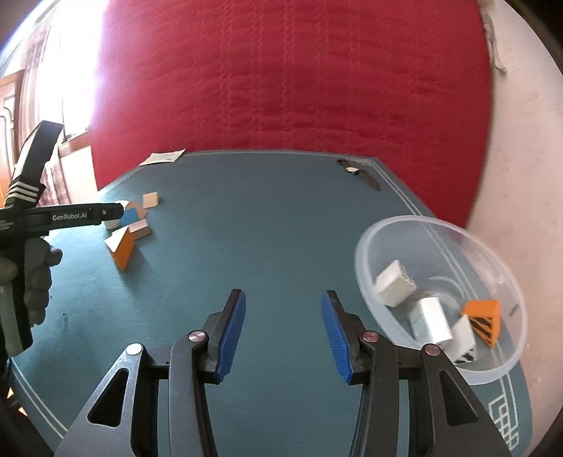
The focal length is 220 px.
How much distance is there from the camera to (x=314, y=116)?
58.4cm

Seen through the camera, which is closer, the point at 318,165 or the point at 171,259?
the point at 171,259

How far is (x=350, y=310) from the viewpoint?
0.18 metres

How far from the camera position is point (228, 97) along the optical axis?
0.57 m

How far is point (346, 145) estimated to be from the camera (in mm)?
617

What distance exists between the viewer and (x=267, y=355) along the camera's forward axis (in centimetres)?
14.7

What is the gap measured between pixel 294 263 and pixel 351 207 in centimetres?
16.9

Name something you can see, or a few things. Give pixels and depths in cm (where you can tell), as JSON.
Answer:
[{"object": "clear plastic bowl", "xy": [394, 232]}, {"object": "orange wedge", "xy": [484, 322]}, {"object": "dark wristwatch", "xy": [359, 172], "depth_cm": 46.3}, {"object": "orange triangle", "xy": [123, 250], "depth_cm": 21.7}]

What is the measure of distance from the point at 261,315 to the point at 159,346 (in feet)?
0.31

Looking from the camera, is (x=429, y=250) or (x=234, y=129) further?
(x=234, y=129)

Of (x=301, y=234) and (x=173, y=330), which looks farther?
(x=301, y=234)

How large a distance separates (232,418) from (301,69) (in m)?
0.74

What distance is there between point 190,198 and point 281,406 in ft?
1.17

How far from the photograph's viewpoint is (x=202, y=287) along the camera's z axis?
20.1 centimetres

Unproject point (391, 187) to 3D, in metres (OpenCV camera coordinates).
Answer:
(0.242, -0.112, 0.426)

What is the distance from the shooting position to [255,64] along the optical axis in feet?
1.65

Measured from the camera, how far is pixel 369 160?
588 mm

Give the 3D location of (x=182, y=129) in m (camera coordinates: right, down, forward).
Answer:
(-0.345, -0.374, 0.628)
